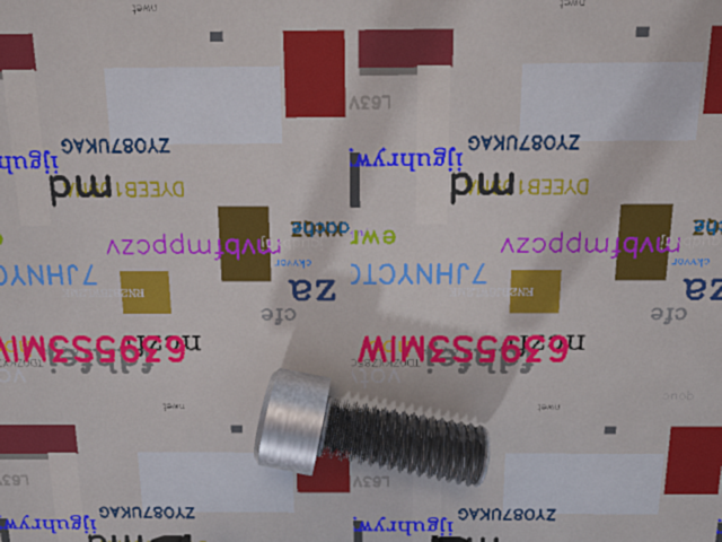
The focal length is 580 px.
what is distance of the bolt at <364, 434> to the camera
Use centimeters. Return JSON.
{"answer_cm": 10.8}
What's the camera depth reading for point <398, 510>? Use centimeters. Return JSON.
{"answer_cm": 12.6}
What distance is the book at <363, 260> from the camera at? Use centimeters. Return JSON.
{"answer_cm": 11.5}
